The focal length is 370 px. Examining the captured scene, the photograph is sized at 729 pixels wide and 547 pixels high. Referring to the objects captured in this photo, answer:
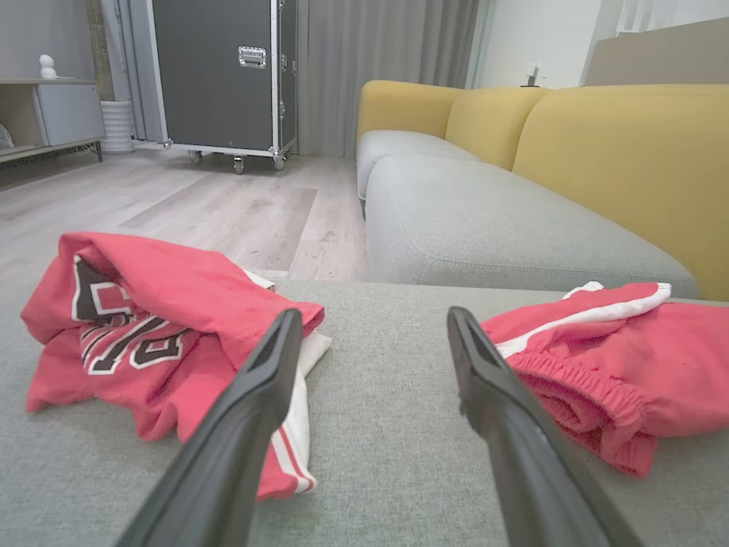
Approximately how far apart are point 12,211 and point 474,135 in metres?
2.168

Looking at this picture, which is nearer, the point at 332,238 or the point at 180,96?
the point at 332,238

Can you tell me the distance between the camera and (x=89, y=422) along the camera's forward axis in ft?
0.680

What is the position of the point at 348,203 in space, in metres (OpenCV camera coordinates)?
(-0.087, -0.382, 2.077)

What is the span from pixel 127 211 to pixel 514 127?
5.643 feet

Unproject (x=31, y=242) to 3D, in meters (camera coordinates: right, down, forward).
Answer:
(-1.167, -0.109, 1.295)

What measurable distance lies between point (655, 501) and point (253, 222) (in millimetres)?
1666

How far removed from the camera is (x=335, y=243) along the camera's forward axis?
4.999 ft

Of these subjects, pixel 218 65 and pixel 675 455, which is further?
pixel 218 65

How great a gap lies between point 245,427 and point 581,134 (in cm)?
134.8

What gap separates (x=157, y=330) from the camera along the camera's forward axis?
0.696 ft

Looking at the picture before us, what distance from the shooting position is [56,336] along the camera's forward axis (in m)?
0.235

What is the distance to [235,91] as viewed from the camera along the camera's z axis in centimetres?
228.3

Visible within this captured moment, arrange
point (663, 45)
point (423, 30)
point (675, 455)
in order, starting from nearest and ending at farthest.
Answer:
1. point (675, 455)
2. point (663, 45)
3. point (423, 30)

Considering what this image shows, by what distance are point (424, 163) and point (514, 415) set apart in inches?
51.79

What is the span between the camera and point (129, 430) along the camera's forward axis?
20.3cm

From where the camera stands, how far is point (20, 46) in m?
2.150

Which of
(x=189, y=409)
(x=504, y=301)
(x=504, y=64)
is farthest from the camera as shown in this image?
(x=504, y=64)

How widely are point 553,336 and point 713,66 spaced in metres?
1.357

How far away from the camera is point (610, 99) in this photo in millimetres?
1049

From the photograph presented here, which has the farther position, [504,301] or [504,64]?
[504,64]

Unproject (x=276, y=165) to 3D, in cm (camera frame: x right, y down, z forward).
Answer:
(-61.8, -75.5, 266.4)

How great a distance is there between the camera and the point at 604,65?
151.8 cm
